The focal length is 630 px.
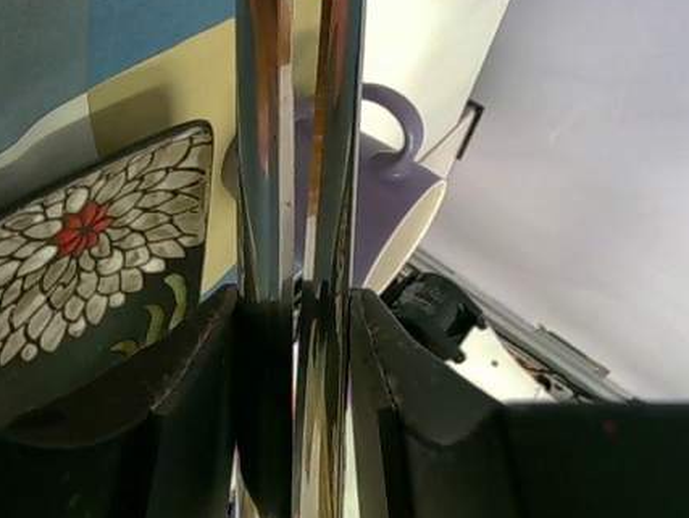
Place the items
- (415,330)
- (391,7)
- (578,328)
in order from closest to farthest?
(391,7), (415,330), (578,328)

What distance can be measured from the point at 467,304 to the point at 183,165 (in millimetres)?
408

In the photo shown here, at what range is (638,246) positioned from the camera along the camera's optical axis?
0.800 meters

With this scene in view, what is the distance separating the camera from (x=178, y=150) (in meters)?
0.255

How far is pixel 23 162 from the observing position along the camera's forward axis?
0.210 m

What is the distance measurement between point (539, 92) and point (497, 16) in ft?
0.500

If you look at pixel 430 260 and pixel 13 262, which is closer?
pixel 13 262

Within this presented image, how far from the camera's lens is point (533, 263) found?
3.009ft

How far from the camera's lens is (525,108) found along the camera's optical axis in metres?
0.768

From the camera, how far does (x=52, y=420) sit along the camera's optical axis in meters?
0.070

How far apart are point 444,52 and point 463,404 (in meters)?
0.512

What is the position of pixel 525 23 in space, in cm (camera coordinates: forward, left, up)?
(70.0, -20.3, 26.5)

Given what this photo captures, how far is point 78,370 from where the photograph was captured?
0.320 meters

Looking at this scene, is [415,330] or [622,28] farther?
[622,28]

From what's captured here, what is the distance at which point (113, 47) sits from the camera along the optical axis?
214 mm

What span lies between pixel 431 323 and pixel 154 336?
30.1 centimetres

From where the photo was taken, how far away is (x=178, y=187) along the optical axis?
0.277 m

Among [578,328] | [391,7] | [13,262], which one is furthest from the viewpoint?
[578,328]

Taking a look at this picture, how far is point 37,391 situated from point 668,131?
664 millimetres

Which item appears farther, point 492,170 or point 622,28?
point 492,170

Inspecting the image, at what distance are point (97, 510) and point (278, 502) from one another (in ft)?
0.257

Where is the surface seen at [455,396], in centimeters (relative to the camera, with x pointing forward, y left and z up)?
(8.4, -1.4, -1.8)

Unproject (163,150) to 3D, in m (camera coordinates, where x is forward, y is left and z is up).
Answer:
(0.250, 0.073, 0.044)
